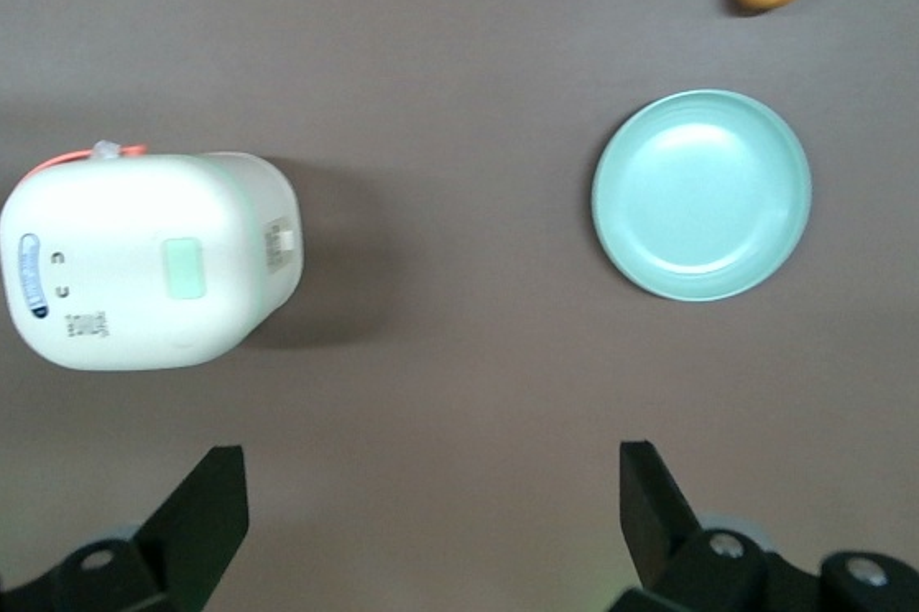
- In this wrist-cam shot, is the small pale green button located at (184,273) right of the fingers? Answer yes or no.
- no
- How far ahead of your fingertips is the small pale green button located at (184,273), counting only the way the gripper faces? A rough figure will do.
- about 0.30 metres
